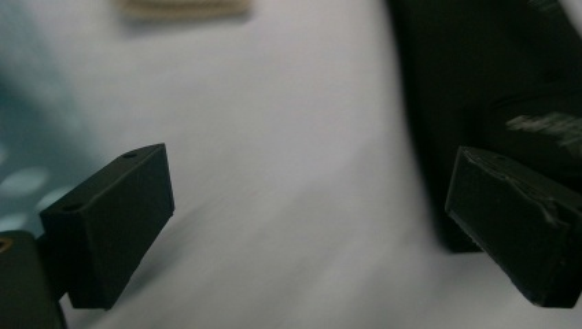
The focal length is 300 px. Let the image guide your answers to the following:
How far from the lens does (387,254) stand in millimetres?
121

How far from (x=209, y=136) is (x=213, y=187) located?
0.025 meters

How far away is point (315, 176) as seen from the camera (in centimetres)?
13.2

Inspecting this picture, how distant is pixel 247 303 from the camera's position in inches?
4.17

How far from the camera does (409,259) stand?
0.121m

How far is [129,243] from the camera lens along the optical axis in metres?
0.069

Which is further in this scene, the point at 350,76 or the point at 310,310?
the point at 350,76

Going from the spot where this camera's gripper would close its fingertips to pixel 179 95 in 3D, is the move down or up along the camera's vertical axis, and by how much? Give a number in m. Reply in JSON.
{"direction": "up", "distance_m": 0.028}

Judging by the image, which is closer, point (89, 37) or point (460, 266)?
point (460, 266)

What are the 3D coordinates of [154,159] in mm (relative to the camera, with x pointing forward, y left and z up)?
(80, 37, 1)

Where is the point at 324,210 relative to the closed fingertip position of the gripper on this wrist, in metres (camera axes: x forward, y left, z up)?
(0.018, -0.009, -0.024)

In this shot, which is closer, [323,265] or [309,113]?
[323,265]

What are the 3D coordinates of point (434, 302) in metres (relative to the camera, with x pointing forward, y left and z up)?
(0.115, -0.056, -0.053)

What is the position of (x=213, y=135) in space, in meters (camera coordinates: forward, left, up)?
(0.134, 0.035, 0.013)

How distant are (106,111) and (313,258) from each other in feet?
0.362

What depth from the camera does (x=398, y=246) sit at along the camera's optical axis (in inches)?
4.84

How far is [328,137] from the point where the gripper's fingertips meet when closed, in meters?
0.037

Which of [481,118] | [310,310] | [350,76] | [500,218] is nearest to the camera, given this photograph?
[500,218]

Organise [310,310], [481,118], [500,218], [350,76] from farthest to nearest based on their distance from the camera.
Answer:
1. [350,76]
2. [481,118]
3. [310,310]
4. [500,218]

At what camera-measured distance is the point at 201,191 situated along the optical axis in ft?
0.400

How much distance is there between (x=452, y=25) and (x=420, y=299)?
0.144m

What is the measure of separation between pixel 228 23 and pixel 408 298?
16.1 cm

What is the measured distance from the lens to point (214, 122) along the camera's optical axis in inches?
5.38

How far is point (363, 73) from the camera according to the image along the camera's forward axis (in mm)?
163

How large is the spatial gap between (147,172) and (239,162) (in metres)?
0.055

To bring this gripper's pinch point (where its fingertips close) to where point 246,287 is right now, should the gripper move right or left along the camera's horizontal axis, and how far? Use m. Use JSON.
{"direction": "left", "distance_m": 0.021}

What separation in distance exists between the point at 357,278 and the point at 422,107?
0.302ft
